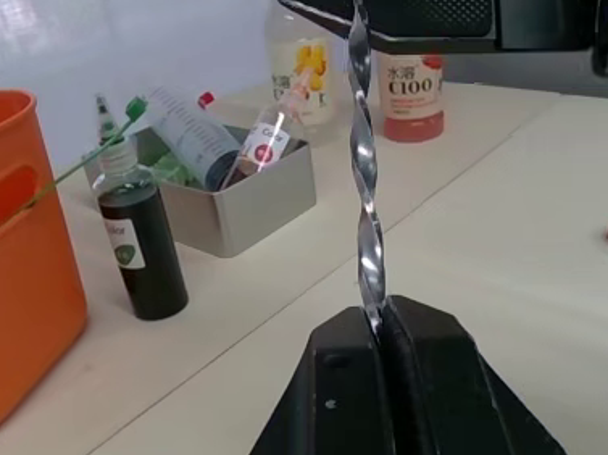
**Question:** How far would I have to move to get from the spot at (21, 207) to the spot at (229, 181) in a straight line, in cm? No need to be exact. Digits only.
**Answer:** 17

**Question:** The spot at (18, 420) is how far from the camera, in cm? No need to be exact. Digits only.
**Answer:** 36

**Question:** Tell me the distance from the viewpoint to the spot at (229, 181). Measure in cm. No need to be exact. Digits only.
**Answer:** 50

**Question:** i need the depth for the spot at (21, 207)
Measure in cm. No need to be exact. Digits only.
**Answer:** 36

